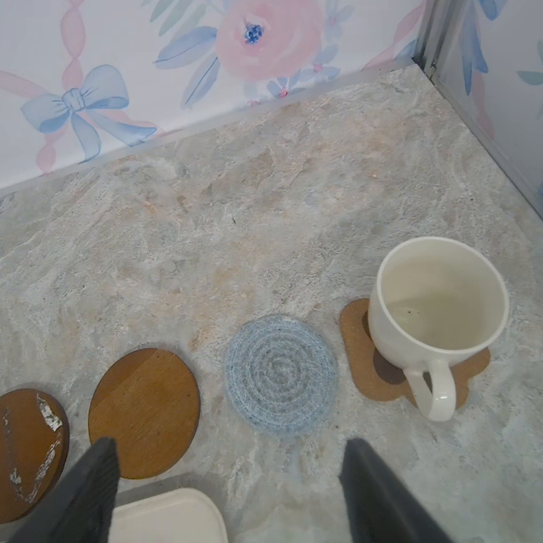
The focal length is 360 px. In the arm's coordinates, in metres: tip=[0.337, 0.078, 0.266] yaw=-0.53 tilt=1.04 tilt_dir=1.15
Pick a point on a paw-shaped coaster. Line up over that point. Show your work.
Paw-shaped coaster: at (357, 342)
Where the gripper would land: (280, 482)
Offset right in the picture ≈ 0.081 m
Offset up in the picture ≈ 0.104 m
Picture right, in the arm's axes = (cos(yaw), sin(yaw)) = (cos(-0.53), sin(-0.53)) = (0.863, -0.506)
Picture up, in the arm's axes = (-sin(yaw), cos(yaw)) = (0.506, 0.863)
Move = offset right × picture right + offset up × picture up = 0.081 × (0.863, -0.506) + 0.104 × (0.506, 0.863) = (0.123, 0.049) m
Target = tip + move = (0.337, 0.078) + (0.123, 0.049) = (0.460, 0.127) m
Length of the move = √(0.123² + 0.049²) = 0.132 m
Lined up already (within 0.02 m)? 0.132 ≥ 0.02, so no
